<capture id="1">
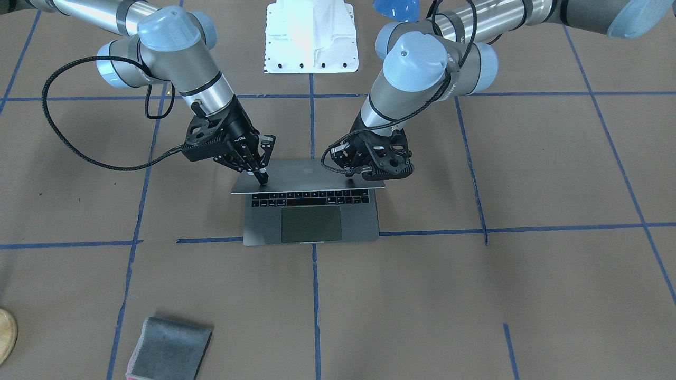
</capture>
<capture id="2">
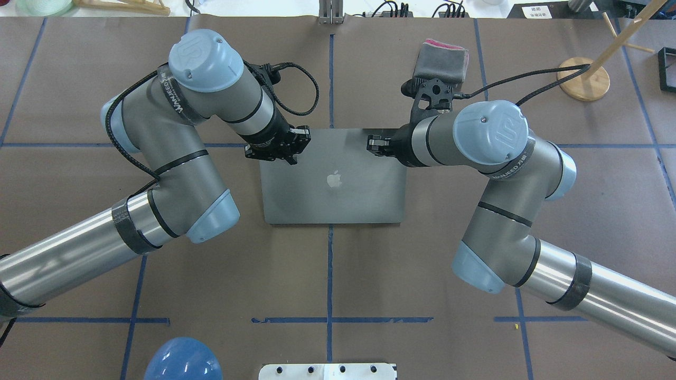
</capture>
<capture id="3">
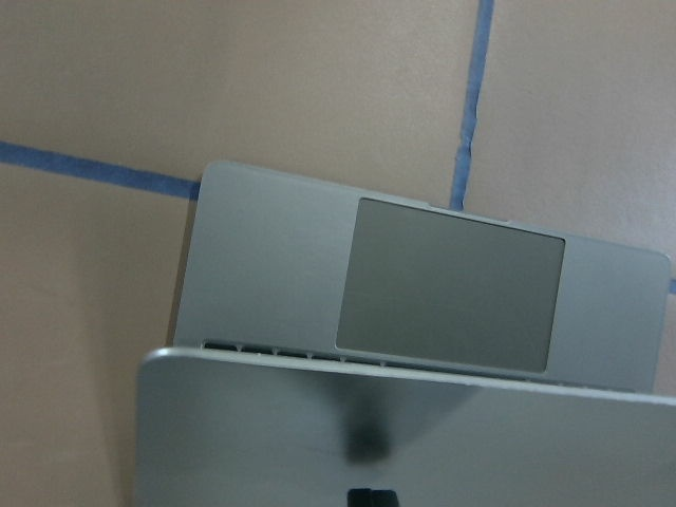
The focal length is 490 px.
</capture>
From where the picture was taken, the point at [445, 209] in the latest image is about 28.8 centimeters away.
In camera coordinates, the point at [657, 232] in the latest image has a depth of 33.5 centimeters.
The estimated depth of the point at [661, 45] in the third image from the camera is 33.3 centimeters.
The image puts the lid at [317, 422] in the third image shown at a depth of 15.3 centimeters.
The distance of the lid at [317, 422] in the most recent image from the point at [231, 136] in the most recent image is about 16.9 centimeters.
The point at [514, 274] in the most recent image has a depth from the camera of 29.9 centimeters.
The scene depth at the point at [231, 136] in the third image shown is 26.5 centimeters.
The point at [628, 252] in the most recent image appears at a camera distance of 31.9 centimeters.
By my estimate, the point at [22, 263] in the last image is 24.1 centimeters from the camera.
